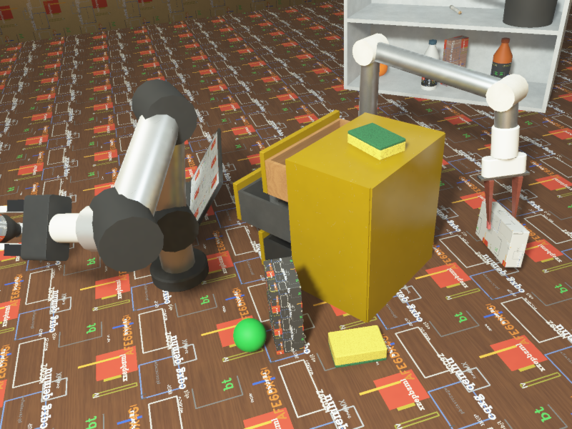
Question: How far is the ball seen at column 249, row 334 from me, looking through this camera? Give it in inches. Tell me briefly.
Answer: The ball seen at column 249, row 334 has a depth from the camera of 40.5 in.

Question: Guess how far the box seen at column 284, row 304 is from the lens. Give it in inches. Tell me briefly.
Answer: The range from the camera to the box seen at column 284, row 304 is 38.9 in.

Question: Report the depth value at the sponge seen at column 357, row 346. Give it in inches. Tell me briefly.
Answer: The depth of the sponge seen at column 357, row 346 is 40.2 in.

